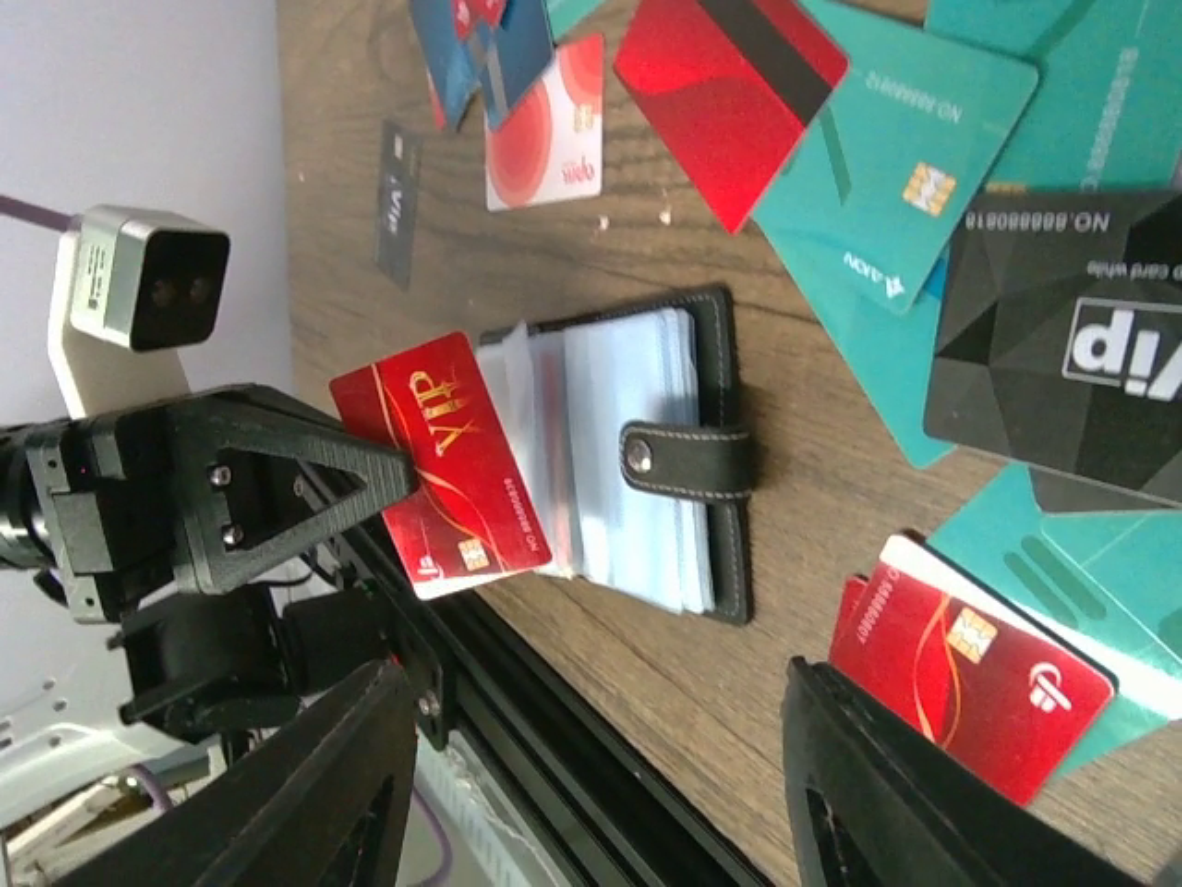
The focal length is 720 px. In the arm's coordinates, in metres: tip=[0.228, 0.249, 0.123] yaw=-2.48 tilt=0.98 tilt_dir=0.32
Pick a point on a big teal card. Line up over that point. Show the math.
Big teal card: at (872, 194)
Spot straight below the gripper: (1005, 556)
Error right in the picture ~ -0.035 m
Error up in the picture ~ 0.080 m
Picture right, in the arm's axes = (cos(yaw), sin(yaw)) = (cos(-2.48), sin(-2.48)) = (-0.789, -0.614)
Picture up, in the arm's axes = (-sin(yaw), cos(yaw)) = (0.614, -0.789)
Move = error right * picture right + error up * picture up = -0.035 * (-0.789, -0.614) + 0.080 * (0.614, -0.789) = (0.077, -0.042) m
Goal = tip + move = (0.228, 0.249) + (0.077, -0.042) = (0.305, 0.207) m
Length of the move = sqrt(0.077**2 + (-0.042)**2) = 0.088 m
Lined up already (within 0.02 m)? 0.088 >= 0.02, so no
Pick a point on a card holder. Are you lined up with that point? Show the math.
Card holder: at (699, 461)
Spot straight below the gripper: (1005, 556)
Error right in the picture ~ -0.076 m
Error up in the picture ~ 0.012 m
Picture right, in the arm's axes = (cos(yaw), sin(yaw)) = (cos(-2.48), sin(-2.48)) = (-0.789, -0.614)
Picture up, in the arm's axes = (-sin(yaw), cos(yaw)) = (0.614, -0.789)
Move = error right * picture right + error up * picture up = -0.076 * (-0.789, -0.614) + 0.012 * (0.614, -0.789) = (0.067, 0.037) m
Goal = tip + move = (0.228, 0.249) + (0.067, 0.037) = (0.295, 0.286) m
Length of the move = sqrt(0.067**2 + 0.037**2) = 0.077 m
Lined up (within 0.02 m)? 0.077 >= 0.02, so no
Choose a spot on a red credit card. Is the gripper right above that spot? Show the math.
Red credit card: at (466, 531)
Spot straight below the gripper: (1005, 556)
Error right in the picture ~ -0.149 m
Error up in the picture ~ -0.020 m (measured in the arm's xy plane; from this camera angle, the point appears above the landing spot)
Picture right, in the arm's axes = (cos(yaw), sin(yaw)) = (cos(-2.48), sin(-2.48)) = (-0.789, -0.614)
Picture up, in the arm's axes = (-sin(yaw), cos(yaw)) = (0.614, -0.789)
Move = error right * picture right + error up * picture up = -0.149 * (-0.789, -0.614) + (-0.020) * (0.614, -0.789) = (0.105, 0.107) m
Goal = tip + move = (0.228, 0.249) + (0.105, 0.107) = (0.333, 0.356) m
Length of the move = sqrt(0.105**2 + 0.107**2) = 0.150 m
Lined up (within 0.02 m)? 0.150 >= 0.02, so no
